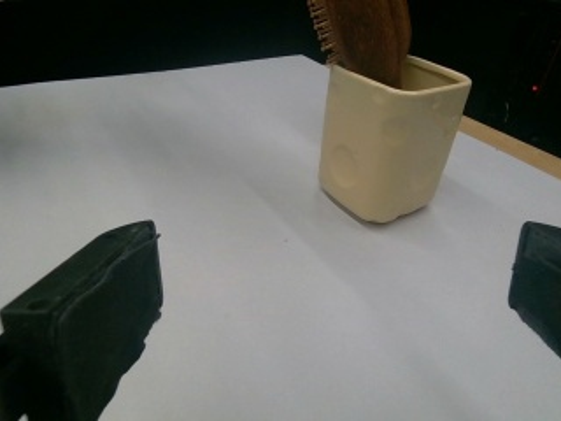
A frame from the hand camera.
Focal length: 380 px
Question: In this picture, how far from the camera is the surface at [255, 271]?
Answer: about 25.6 cm

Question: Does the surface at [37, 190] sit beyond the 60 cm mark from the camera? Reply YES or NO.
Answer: NO

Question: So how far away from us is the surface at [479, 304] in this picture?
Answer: about 23.8 cm

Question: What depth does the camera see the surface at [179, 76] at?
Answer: about 54.9 cm

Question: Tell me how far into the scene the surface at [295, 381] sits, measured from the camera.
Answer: about 19.4 cm

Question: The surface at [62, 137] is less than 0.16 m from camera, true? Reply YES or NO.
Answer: NO

